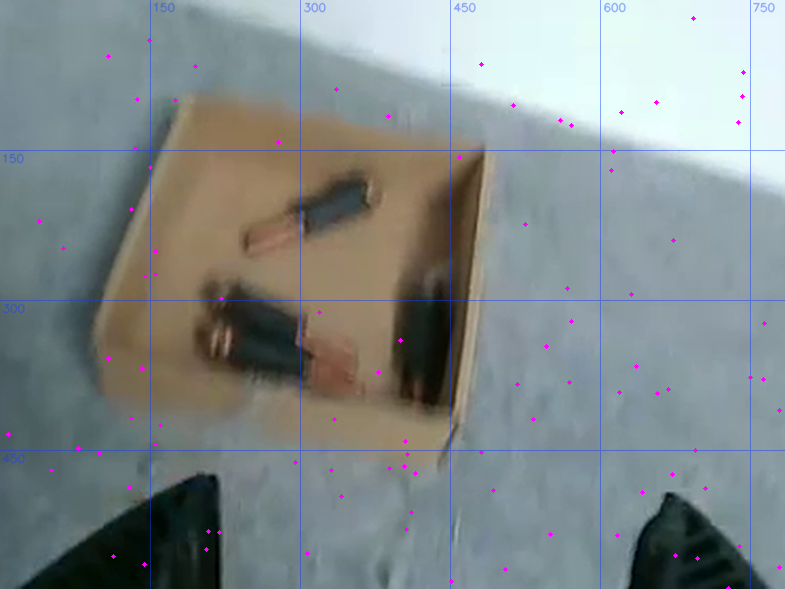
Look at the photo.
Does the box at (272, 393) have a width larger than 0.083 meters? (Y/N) Y.
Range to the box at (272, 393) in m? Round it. 0.38 meters.
